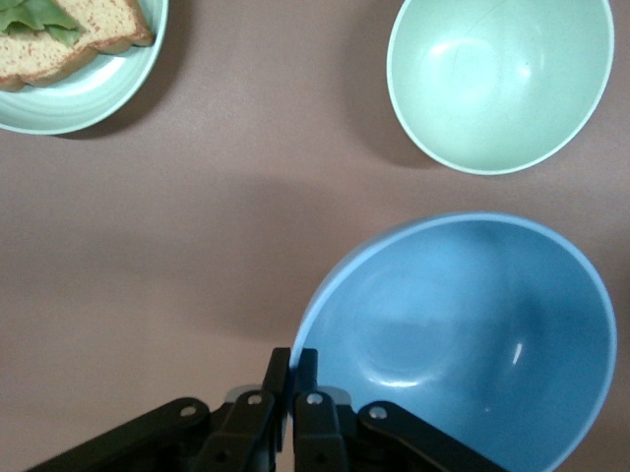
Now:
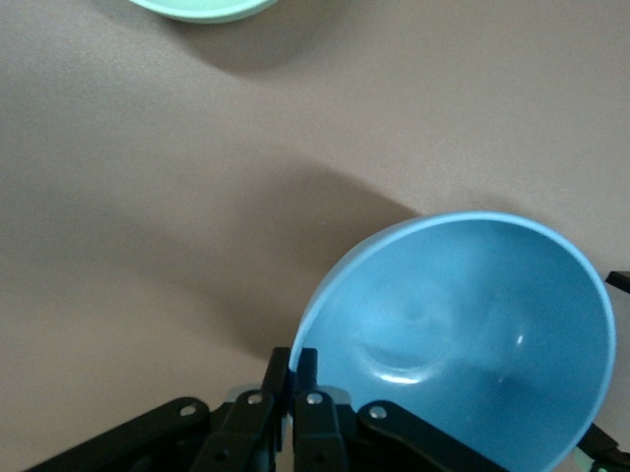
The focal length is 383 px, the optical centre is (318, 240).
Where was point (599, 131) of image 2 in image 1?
out of view
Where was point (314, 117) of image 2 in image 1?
[560, 191]
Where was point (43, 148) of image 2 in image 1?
hidden
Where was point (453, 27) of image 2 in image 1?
out of view
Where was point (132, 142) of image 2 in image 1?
hidden
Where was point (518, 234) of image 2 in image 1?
moved
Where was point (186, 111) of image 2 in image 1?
hidden
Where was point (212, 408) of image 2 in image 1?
on the gripper
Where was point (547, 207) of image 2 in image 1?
out of view
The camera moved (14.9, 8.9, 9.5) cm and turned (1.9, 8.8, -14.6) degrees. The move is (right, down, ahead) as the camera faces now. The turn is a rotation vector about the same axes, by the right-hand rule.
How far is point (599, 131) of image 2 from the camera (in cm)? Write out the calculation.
Match in image 1: out of view, so can't triangulate
Estimated depth ~ 24.6 cm
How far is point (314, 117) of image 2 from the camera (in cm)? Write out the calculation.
Match in image 1: (560, 191)
Lens distortion: small
Without the rotation = (560, 191) rotated by (-1.9, -8.8, 14.6) degrees = (487, 258)
Shift in x = 487 - 314 = 173 px
Pixels from centre = 487 - 318 = 169 px
Depth = (focal length * move right - pixels from centre * move ahead) / shift = (383 * 14.9 - 169 * 9.5) / 173 = (5706.7 - 1605.5) / 173 = 4101.2 / 173 = 23.7 cm
